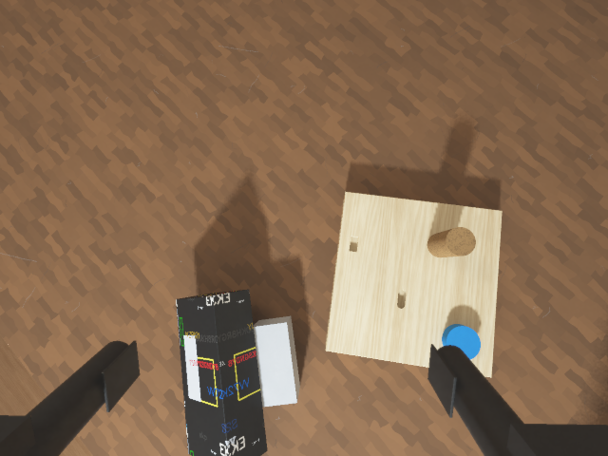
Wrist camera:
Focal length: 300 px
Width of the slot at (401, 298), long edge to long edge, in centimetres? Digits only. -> 0.8
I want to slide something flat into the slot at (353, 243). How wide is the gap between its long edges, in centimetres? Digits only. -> 0.8
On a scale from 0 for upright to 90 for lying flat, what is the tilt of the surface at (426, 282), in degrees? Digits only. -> 90
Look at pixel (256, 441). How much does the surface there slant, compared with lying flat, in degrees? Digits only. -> 52
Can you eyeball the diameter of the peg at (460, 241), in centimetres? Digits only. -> 2.7
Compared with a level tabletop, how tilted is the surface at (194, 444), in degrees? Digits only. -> 38
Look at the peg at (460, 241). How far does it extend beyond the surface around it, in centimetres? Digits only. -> 5.1
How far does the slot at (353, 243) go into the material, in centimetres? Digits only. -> 0.6
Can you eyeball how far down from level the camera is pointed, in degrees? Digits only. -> 82
